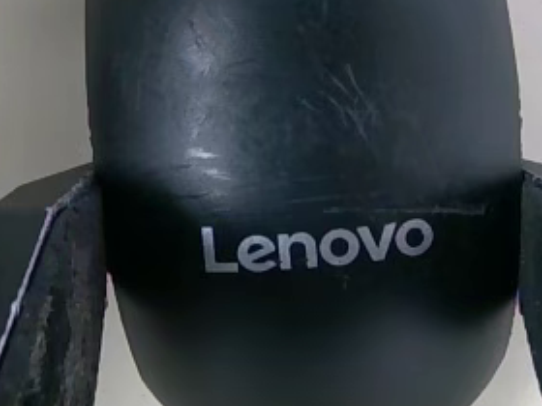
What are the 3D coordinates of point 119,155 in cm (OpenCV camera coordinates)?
(-1.8, -0.6, 9.0)

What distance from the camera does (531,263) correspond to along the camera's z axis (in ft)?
0.299

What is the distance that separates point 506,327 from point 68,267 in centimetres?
5.4

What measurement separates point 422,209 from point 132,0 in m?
0.043

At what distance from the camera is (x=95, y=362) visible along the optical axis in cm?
8.7

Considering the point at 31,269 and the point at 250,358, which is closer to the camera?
the point at 31,269

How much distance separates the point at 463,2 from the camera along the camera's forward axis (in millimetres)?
93

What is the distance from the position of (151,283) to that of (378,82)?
0.115ft

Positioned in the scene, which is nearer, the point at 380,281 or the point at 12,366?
the point at 12,366

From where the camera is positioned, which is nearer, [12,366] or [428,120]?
[12,366]

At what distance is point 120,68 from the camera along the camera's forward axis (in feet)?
0.299

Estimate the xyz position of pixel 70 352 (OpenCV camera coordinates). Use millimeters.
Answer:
(-20, 15, 76)

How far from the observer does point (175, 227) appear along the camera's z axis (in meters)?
0.086

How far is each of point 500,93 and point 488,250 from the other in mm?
19

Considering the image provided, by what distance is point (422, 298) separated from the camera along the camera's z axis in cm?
8.6

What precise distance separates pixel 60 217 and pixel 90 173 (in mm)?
18

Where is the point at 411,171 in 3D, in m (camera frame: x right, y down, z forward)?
(0.015, -0.004, 0.085)

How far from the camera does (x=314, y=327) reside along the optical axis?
85mm

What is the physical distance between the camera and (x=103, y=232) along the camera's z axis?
0.304ft

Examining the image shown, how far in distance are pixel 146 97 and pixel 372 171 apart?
28 mm

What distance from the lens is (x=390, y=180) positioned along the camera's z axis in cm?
8.4
